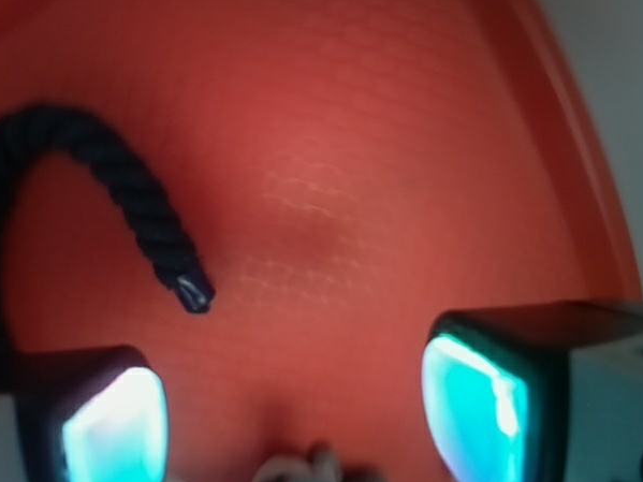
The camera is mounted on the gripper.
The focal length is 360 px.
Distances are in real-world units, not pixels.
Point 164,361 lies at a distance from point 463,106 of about 15.6 cm.
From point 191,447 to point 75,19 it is 17.0 cm.
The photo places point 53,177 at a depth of 11.7 cm.
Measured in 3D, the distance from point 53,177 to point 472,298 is 17.2 cm.
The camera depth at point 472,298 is 15.4 cm.
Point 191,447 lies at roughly 13.7 cm from the camera.
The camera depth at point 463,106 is 14.4 cm.
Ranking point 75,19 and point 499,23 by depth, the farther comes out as point 499,23.
